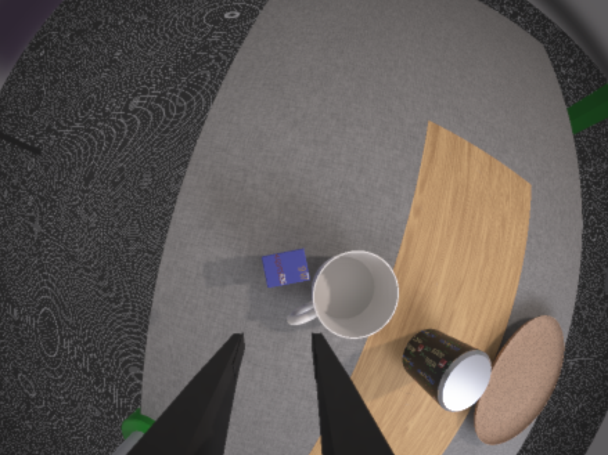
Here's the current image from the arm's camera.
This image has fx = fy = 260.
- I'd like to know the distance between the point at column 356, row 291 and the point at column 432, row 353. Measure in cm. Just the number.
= 12
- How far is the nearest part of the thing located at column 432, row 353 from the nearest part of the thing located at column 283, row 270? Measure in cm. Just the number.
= 17
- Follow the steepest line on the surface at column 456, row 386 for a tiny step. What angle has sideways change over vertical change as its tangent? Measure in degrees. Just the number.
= 90
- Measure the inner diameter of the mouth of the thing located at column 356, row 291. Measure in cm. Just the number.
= 8
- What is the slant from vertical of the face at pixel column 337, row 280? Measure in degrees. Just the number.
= 90
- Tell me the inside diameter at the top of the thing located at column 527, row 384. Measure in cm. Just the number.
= 25
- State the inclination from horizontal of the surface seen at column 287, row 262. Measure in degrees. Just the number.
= 0
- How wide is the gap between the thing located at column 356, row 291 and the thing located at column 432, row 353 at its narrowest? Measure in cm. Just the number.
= 8
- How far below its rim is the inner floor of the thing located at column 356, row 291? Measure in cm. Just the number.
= 7
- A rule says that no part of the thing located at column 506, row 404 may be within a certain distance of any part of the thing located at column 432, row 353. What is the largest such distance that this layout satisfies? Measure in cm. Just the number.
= 9
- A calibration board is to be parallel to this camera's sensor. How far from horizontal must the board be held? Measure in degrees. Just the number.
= 8
